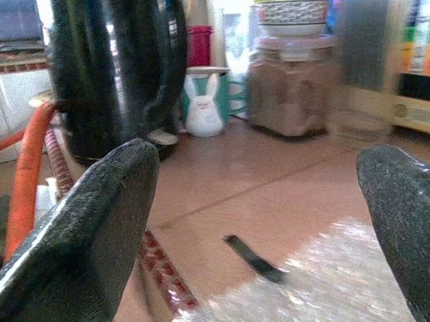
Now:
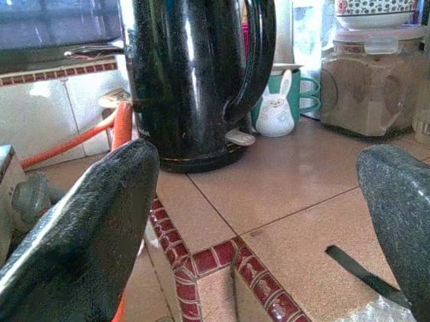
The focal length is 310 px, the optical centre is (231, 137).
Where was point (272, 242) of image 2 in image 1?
[179, 234]
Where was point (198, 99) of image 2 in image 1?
[120, 100]
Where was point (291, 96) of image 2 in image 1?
[219, 98]
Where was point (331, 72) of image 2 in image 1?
[255, 76]
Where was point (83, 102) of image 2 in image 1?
[15, 101]
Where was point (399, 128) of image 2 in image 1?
[314, 129]
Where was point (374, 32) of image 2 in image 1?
[290, 41]
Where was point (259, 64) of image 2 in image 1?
[173, 67]
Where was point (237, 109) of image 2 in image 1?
[157, 110]
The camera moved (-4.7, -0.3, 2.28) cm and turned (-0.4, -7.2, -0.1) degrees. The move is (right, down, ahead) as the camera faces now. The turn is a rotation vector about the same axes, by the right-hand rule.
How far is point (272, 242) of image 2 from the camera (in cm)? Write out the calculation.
In image 1: (179, 234)
Lens distortion: small
Without the rotation = (179, 234) rotated by (0.4, 7.2, 0.1) degrees = (218, 230)
Shift in x = 218 - 272 = -54 px
Pixels from centre = 218 - 231 = -13 px
Depth = (focal length * move right - pixels from centre * move ahead) / shift = (310 * (-4.7) - (-13) * 2.28) / (-54) = (-1457 - (-29.64)) / (-54) = -1427.36 / (-54) = 26.4 cm
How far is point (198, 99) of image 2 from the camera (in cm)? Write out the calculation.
In image 1: (120, 100)
Lens distortion: small
Without the rotation = (120, 100) rotated by (0.4, 7.2, 0.1) degrees = (162, 99)
Shift in x = 162 - 198 = -36 px
Pixels from centre = 162 - 231 = -69 px
Depth = (focal length * move right - pixels from centre * move ahead) / shift = (310 * (-4.7) - (-69) * 2.28) / (-36) = (-1457 - (-157.32)) / (-36) = -1299.68 / (-36) = 36.1 cm
